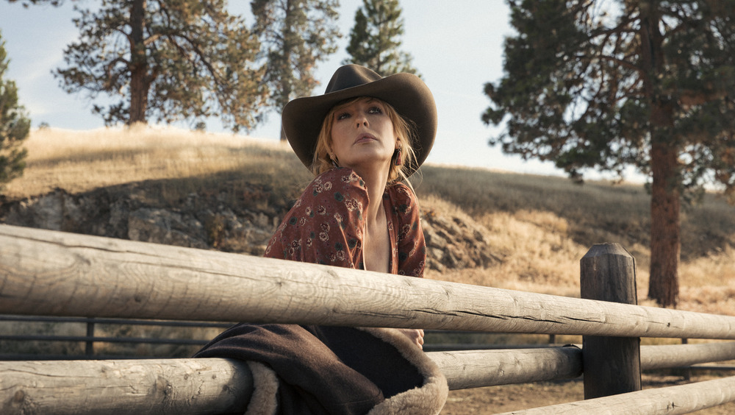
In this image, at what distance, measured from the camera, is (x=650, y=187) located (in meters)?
15.1

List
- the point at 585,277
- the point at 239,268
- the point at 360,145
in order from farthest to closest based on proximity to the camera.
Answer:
the point at 585,277, the point at 360,145, the point at 239,268

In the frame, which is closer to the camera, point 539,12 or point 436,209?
point 539,12

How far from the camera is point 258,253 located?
1509 cm

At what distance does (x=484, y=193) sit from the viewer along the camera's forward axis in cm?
2341

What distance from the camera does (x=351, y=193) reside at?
81.3 inches

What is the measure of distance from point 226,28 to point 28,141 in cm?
914

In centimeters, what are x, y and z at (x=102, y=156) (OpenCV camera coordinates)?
(-949, -183, 2042)

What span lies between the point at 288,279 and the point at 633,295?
7.68 feet

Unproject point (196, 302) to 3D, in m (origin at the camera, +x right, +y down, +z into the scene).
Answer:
(-0.35, 0.19, 1.16)

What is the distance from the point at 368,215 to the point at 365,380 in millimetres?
939

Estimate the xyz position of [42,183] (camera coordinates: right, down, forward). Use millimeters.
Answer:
(-9717, -715, 17078)

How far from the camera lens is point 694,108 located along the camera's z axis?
540 inches

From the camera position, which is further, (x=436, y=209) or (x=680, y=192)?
(x=436, y=209)

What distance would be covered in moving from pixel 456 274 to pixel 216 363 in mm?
15579

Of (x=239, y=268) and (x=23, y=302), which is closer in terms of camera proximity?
(x=23, y=302)

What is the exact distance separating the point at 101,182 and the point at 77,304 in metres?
17.9

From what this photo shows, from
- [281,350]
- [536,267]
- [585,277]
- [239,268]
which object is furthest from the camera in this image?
[536,267]

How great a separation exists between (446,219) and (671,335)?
15.8 m

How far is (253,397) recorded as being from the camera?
4.68ft

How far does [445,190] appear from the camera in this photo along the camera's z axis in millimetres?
22297

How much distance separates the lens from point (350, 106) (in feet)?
8.04

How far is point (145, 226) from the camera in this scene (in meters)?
15.3
